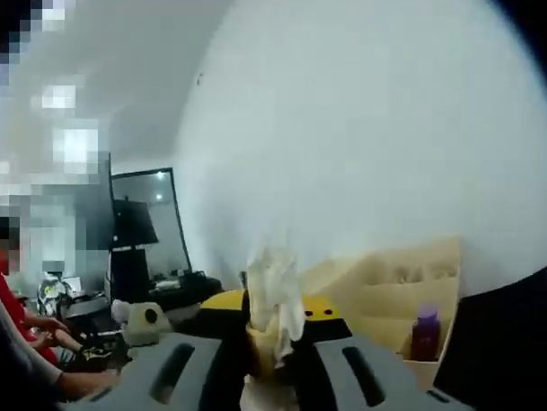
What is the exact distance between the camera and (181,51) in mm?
957

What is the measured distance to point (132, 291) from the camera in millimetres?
832

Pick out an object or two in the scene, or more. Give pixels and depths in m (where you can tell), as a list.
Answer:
- dark monitor [135, 223]: 1.060 m
- small purple cosmetic bottle [425, 334]

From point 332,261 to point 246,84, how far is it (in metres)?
0.769

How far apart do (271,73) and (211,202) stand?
897 millimetres

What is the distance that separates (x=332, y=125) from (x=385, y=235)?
293 millimetres

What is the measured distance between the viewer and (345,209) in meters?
0.448

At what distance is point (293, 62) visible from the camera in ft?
1.582

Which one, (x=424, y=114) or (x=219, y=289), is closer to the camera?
(x=424, y=114)

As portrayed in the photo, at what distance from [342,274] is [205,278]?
1343 mm

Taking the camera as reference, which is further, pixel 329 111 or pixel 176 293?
pixel 176 293

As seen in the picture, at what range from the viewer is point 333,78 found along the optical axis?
15.52 inches

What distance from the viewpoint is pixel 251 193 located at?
79.1 cm

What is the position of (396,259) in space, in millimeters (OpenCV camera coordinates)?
(260, 115, 329)

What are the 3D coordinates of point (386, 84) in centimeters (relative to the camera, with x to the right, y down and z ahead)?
(24.5, -25.7, 29.4)

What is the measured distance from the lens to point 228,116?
0.875 meters

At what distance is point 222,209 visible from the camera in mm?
1086
